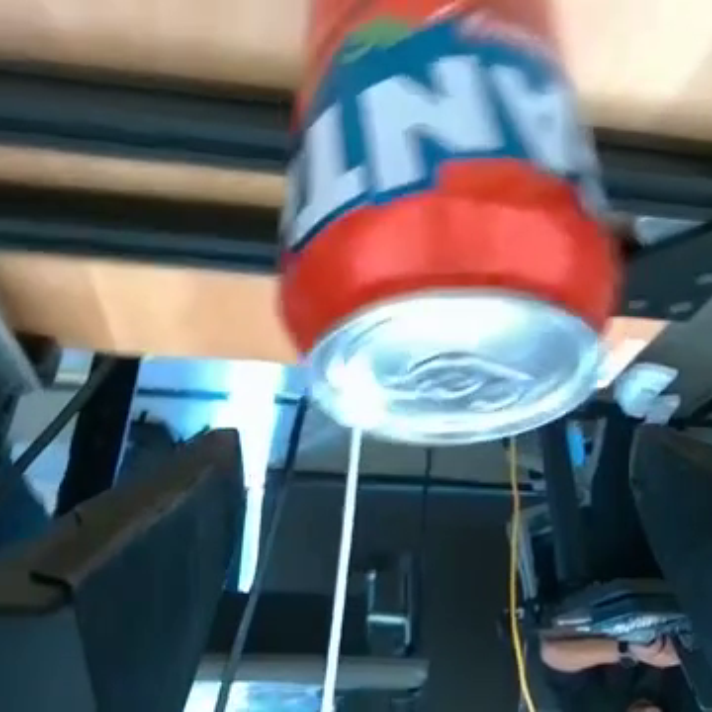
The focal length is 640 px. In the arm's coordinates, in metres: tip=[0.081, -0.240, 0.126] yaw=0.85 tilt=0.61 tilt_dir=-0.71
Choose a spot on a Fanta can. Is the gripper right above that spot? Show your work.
Fanta can: at (447, 236)
Spot straight below the gripper: (421, 373)
Error right in the image ≈ 0.003 m
Error up in the image ≈ 0.027 m
Image right, in the arm's axes = (cos(yaw), sin(yaw)) = (cos(0.85), sin(0.85)) = (0.660, 0.751)
Image up, in the arm's axes = (-sin(yaw), cos(yaw)) = (-0.751, 0.660)
Move = error right * image right + error up * image up = 0.003 * (0.660, 0.751) + 0.027 * (-0.751, 0.660) = (-0.018, 0.020) m
Target = tip + move = (0.081, -0.240) + (-0.018, 0.020) = (0.063, -0.220) m
Length of the move = sqrt((-0.018)^2 + 0.020^2) = 0.027 m
Lined up (within 0.02 m)? 0.027 >= 0.02, so no
